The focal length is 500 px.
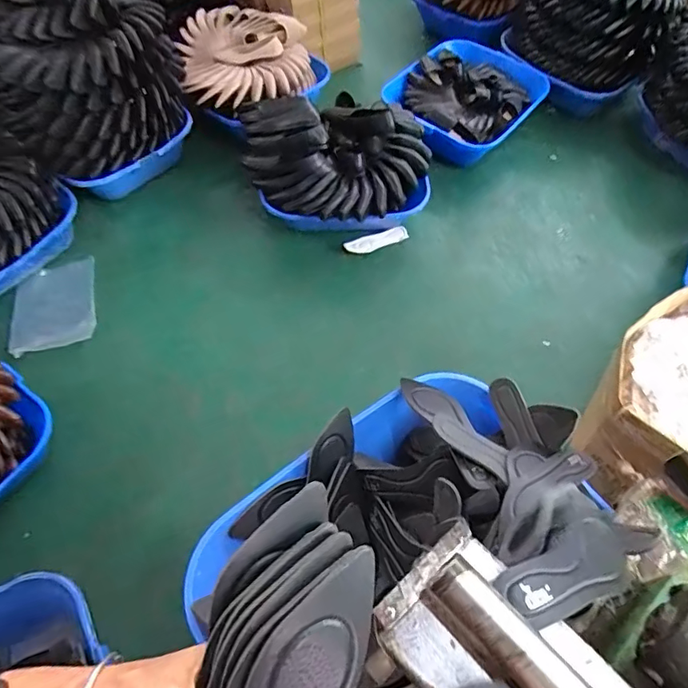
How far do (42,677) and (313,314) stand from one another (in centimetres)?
132.7

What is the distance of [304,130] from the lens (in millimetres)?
1595

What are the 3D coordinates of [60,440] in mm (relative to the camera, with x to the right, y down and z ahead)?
(-833, 287, 1505)

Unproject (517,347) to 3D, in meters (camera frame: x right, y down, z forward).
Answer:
(0.560, 0.014, 1.570)

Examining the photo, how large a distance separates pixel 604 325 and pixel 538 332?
210 mm

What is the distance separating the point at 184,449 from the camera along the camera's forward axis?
149.9cm

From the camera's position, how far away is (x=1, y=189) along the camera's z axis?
5.205 ft

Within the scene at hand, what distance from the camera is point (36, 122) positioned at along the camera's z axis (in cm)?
169.1

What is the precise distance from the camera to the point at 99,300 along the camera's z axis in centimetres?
164.9

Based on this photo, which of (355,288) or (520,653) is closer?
(520,653)

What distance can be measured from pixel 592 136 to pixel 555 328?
0.956 meters

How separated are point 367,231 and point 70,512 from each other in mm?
1258

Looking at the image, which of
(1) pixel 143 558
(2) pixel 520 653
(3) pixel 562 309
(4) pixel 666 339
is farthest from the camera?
(3) pixel 562 309

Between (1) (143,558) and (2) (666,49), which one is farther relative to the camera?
(2) (666,49)

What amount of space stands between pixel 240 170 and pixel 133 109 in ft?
1.253

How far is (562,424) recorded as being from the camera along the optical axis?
721mm

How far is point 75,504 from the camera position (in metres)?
1.417

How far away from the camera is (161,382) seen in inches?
62.97

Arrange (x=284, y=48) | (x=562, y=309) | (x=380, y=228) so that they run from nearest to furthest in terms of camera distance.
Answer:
(x=562, y=309), (x=380, y=228), (x=284, y=48)

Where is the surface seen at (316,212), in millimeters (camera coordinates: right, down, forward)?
(-87, -420, 1623)

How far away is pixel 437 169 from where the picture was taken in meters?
1.801

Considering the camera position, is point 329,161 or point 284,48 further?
point 284,48

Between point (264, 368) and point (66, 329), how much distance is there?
62.7cm
